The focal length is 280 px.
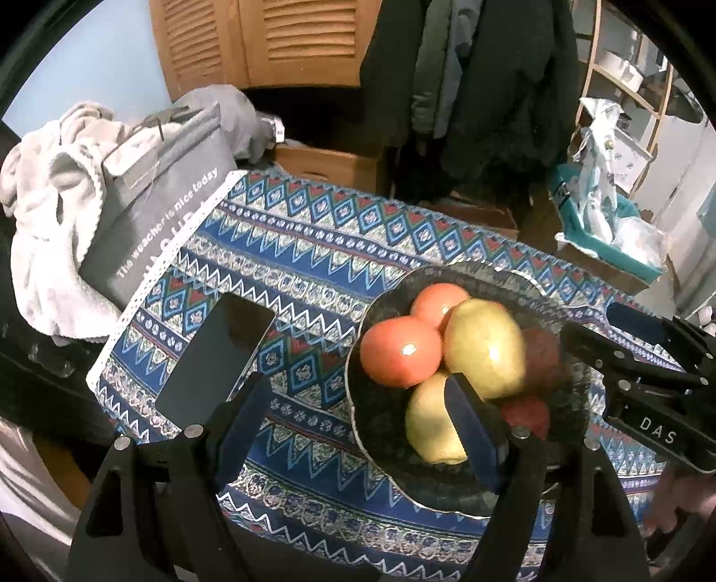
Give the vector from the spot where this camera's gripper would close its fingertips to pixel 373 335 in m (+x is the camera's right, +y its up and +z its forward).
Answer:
(0.013, 0.009, 0.075)

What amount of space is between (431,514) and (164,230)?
18.53 inches

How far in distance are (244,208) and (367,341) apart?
0.281 metres

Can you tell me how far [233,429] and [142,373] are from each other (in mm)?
256

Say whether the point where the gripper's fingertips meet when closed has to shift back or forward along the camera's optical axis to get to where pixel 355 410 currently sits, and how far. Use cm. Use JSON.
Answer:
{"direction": "forward", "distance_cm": 6.9}

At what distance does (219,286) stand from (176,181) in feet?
0.611

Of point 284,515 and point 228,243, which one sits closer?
point 284,515

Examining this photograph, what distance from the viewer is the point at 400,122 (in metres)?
0.470

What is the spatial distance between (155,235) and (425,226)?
1.232 feet

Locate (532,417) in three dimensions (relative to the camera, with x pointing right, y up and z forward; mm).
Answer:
(141, -92, 172)

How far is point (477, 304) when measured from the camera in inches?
7.72

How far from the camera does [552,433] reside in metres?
0.191

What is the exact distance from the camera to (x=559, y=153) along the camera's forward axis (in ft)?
1.337

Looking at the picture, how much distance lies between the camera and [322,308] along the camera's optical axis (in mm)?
295

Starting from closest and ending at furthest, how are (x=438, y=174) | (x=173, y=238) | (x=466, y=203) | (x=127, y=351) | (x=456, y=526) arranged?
(x=456, y=526)
(x=127, y=351)
(x=173, y=238)
(x=438, y=174)
(x=466, y=203)

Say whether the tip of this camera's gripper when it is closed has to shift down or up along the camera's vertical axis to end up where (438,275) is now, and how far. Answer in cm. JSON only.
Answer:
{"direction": "up", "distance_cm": 6.1}

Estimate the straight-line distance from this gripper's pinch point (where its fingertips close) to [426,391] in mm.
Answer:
96

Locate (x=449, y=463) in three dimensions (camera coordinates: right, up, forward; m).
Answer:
(0.075, -0.131, 0.186)

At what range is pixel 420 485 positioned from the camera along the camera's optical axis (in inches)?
7.30

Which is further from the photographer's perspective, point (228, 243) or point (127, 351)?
point (228, 243)

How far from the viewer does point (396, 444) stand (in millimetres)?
216

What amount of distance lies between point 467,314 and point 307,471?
18.3cm

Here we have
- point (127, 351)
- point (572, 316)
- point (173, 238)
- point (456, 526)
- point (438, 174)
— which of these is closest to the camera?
point (456, 526)

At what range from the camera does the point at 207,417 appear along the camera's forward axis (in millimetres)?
215

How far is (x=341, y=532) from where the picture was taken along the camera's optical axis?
6.48 inches

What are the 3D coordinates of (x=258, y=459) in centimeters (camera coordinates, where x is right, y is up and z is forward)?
(-8.6, -13.9, 20.3)
